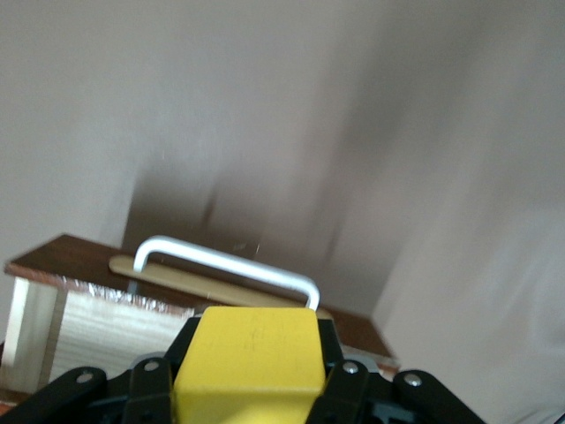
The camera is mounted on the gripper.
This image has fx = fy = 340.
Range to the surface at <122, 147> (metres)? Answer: 0.419 metres
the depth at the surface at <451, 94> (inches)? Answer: 16.8 inches
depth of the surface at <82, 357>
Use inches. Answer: 14.3 inches
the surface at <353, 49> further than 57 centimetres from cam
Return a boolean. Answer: False
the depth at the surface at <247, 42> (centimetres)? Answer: 39.4 centimetres
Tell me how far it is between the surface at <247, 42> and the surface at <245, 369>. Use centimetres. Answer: 37.7 centimetres
